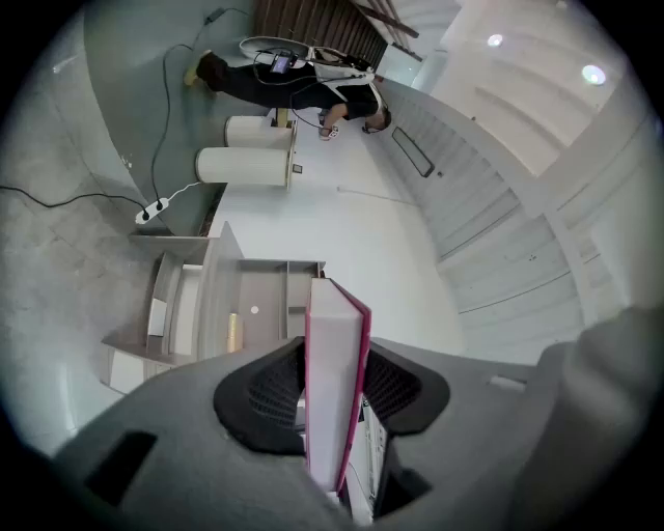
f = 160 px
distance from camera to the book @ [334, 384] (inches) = 3.5
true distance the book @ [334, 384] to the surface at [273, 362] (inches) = 1.8
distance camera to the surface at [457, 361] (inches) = 2.4
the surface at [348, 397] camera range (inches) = 3.5
